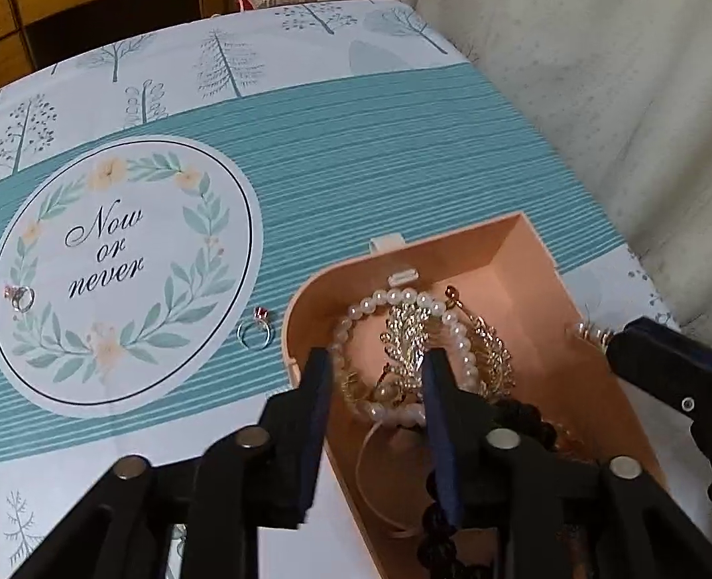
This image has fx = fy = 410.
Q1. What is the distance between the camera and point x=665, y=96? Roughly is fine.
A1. 0.24 m

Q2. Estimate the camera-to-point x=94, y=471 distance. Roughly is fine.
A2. 0.16 m

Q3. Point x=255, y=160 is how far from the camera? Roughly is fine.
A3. 0.26 m

